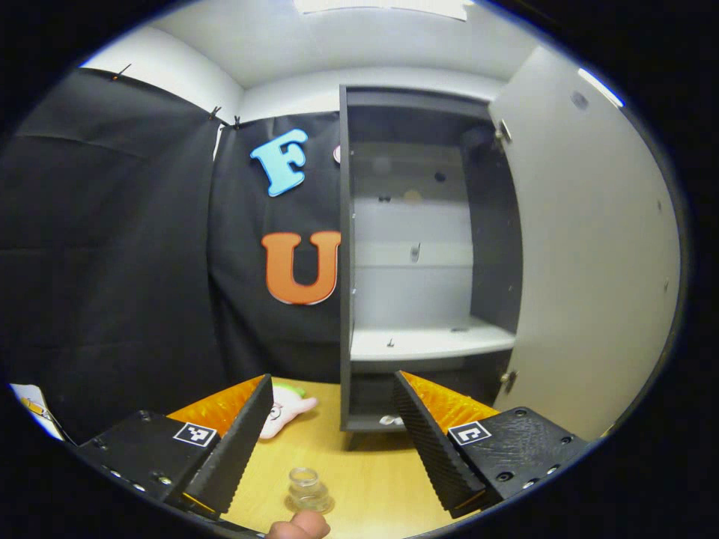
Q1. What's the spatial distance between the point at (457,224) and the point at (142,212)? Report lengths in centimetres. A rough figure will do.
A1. 99 cm.

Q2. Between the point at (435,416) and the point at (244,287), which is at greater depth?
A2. The point at (244,287).

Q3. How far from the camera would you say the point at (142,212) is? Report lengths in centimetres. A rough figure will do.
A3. 53 cm.

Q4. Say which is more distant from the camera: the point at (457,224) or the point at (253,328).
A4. The point at (253,328).

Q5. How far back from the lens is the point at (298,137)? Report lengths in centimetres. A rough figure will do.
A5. 90 cm.

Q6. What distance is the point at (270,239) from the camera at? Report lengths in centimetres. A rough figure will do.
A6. 81 cm.

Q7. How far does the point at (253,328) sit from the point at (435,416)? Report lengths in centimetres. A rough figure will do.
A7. 84 cm.

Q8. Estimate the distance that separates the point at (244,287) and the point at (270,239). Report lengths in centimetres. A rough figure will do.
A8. 22 cm.

